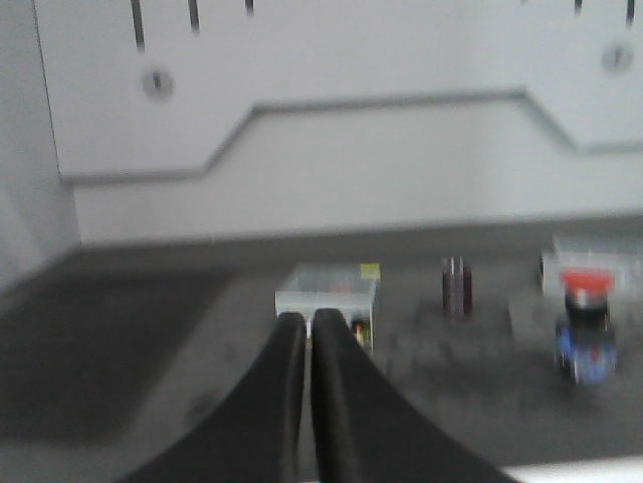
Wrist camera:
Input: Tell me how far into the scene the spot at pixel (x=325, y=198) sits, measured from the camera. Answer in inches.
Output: 38.8
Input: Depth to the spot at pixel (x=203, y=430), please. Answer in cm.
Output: 7.2
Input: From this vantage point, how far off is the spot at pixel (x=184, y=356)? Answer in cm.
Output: 46.8
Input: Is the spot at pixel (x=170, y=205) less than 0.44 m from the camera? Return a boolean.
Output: false
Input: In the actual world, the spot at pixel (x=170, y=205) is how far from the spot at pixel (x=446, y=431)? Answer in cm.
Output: 75.3
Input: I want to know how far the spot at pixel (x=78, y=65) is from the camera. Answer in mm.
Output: 884
